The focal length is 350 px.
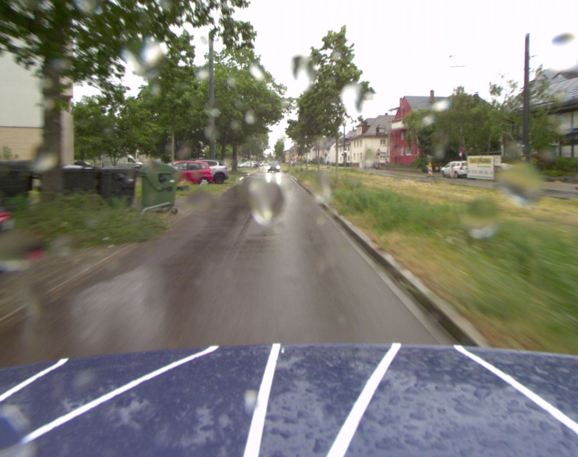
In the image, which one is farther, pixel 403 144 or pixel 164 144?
pixel 403 144

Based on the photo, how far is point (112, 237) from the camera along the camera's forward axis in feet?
22.3

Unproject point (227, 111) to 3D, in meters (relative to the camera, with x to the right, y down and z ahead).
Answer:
(-4.89, -9.14, 26.55)

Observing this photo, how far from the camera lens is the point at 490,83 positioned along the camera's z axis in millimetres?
33947

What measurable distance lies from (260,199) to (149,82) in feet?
20.8

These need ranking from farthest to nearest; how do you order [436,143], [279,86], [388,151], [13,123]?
1. [388,151]
2. [436,143]
3. [279,86]
4. [13,123]

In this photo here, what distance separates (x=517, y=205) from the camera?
1292 cm

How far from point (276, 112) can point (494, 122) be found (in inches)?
891

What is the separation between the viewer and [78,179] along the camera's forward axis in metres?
8.51

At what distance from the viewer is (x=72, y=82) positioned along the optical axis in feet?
26.3

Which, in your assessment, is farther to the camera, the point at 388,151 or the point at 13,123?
the point at 388,151

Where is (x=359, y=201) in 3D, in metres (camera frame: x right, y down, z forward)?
(1.91, -0.77, 9.87)

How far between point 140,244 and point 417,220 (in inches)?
219

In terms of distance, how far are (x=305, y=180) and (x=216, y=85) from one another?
14.1 m

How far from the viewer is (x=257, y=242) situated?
7.37 m

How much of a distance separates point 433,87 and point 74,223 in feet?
201

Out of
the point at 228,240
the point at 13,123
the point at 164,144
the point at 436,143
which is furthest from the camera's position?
the point at 436,143

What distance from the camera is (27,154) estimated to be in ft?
60.7

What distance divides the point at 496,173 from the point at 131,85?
2739 centimetres

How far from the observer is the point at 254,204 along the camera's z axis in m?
13.5

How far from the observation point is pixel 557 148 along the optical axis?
3034cm

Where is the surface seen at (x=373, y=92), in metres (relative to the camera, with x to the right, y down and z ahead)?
(3.68, -5.87, 14.81)

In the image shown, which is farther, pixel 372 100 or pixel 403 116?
pixel 403 116
